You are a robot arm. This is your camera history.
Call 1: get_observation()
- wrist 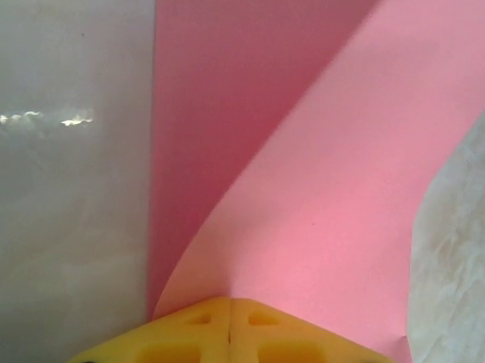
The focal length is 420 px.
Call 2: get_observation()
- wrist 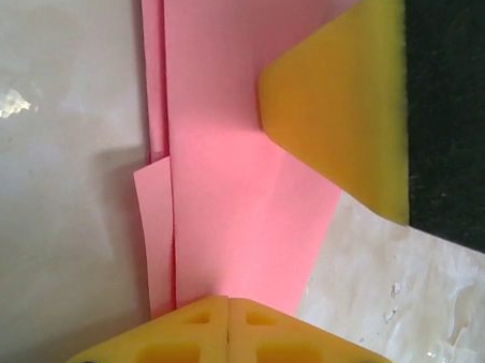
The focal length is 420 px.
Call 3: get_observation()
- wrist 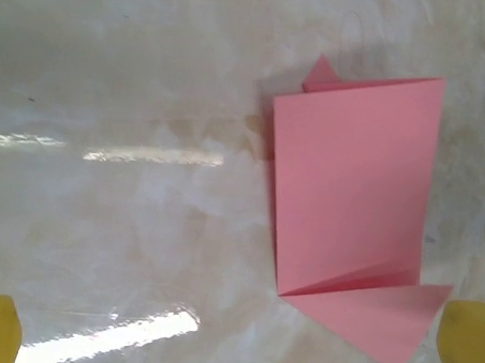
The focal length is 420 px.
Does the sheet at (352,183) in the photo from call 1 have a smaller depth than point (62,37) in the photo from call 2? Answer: No.
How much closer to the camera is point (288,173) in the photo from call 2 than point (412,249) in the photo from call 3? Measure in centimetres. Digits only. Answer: 11.3
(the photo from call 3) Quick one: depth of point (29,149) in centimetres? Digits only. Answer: 12.7
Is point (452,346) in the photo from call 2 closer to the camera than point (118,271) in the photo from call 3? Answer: No.
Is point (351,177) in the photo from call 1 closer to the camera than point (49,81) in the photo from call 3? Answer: Yes.
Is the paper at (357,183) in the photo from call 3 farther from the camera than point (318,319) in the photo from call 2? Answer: Yes.
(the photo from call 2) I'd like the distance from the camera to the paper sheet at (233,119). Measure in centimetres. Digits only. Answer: 9.9
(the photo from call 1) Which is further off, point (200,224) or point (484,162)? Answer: point (484,162)
